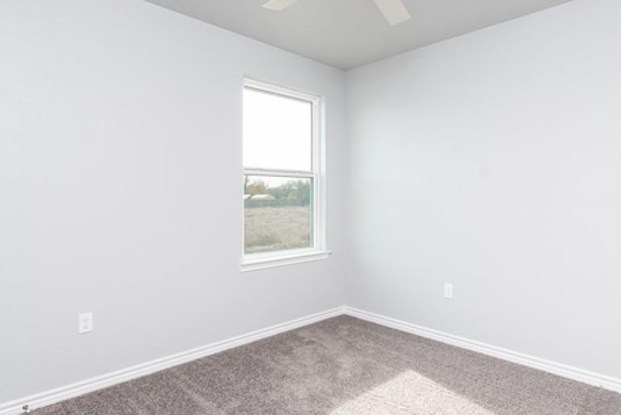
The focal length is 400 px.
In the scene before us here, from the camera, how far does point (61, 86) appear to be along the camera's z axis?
240 centimetres

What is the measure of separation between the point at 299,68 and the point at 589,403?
10.5ft

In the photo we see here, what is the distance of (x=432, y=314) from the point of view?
3.22 meters

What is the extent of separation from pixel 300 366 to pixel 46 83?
227cm

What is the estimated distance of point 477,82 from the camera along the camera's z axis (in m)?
2.89

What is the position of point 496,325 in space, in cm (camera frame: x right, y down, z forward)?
(137, 86, 282)

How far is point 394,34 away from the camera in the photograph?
300cm

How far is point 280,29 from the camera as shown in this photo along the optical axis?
2996mm

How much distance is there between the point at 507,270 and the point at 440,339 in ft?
2.65

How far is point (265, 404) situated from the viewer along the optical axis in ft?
7.40

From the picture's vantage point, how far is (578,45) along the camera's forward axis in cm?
237

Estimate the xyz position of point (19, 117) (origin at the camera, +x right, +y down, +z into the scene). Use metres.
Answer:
(-1.53, -0.48, 2.28)

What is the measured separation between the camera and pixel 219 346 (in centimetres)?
306

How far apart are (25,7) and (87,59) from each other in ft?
1.15

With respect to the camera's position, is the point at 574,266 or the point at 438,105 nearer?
the point at 574,266

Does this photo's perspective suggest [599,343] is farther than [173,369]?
No

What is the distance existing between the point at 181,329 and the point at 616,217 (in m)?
2.90

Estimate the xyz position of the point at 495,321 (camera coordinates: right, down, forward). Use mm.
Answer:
(1361, 837, 2823)

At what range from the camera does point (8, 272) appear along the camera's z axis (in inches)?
88.8

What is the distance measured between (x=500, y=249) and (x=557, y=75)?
4.06 feet
